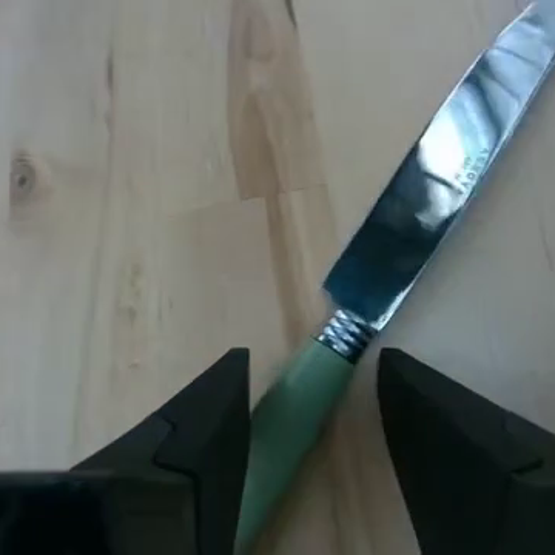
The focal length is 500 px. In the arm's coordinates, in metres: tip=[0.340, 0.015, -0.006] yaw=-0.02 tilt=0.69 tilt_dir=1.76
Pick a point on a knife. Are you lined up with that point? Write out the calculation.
Knife: pixel (392, 309)
Spot straight below the gripper: (317, 369)
Error right in the image ≈ 0.018 m
Error up in the image ≈ 0.013 m
Image right, in the arm's axes = (cos(yaw), sin(yaw)) = (cos(-0.02), sin(-0.02)) = (1.000, -0.020)
Image up, in the arm's axes = (-sin(yaw), cos(yaw)) = (0.020, 1.000)
Move = error right · image right + error up · image up = 0.018 · (1.000, -0.020) + 0.013 · (0.020, 1.000) = (0.018, 0.013) m
New position = tip + move = (0.340, 0.015) + (0.018, 0.013) = (0.358, 0.028) m
Distance to move = √(0.018² + 0.013²) = 0.022 m
Lined up (within 0.02 m)? 0.022 ≥ 0.02, so no
